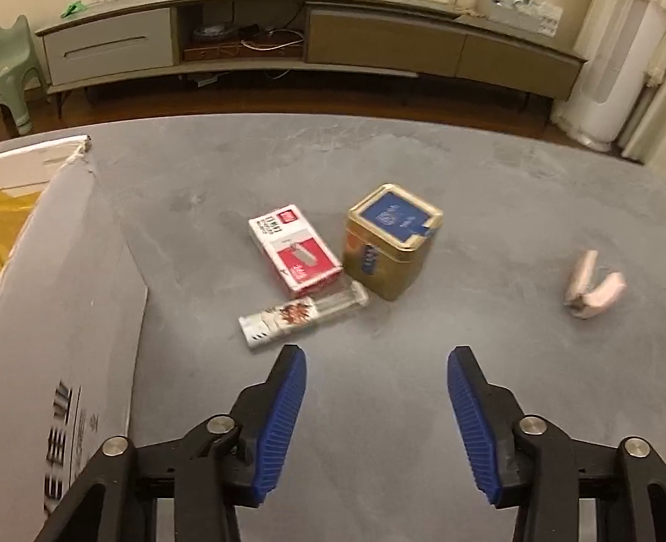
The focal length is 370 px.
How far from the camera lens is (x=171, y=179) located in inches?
11.95

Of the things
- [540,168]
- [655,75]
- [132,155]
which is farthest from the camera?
[655,75]

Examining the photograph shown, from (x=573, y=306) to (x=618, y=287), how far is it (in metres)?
0.05

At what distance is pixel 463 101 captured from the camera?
1442 millimetres

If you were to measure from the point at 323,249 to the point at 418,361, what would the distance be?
0.310 feet

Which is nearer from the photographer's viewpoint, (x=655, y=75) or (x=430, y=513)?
(x=430, y=513)

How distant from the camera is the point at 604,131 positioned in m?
1.31

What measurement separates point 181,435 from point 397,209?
0.611ft

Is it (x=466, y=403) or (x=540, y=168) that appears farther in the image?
(x=540, y=168)

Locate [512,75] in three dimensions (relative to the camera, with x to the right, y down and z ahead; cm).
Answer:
(70.3, -78.5, 119.7)

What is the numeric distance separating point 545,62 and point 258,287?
152.3 centimetres

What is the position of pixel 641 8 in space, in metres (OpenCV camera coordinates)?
(1.217, -1.078, 0.796)

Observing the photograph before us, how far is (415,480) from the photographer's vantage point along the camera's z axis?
0.557ft

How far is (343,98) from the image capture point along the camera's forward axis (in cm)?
133.5

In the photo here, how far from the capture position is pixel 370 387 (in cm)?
20.4

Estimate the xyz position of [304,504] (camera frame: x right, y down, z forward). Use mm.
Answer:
(-18, 118, 160)

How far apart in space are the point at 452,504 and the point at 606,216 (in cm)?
35.0

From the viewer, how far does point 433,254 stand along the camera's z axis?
271 millimetres

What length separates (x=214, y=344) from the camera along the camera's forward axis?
21.3cm

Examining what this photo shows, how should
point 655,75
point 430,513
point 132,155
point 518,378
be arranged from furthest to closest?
point 655,75 → point 132,155 → point 518,378 → point 430,513

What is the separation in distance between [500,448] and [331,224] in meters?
0.23

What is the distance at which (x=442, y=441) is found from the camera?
0.603 ft
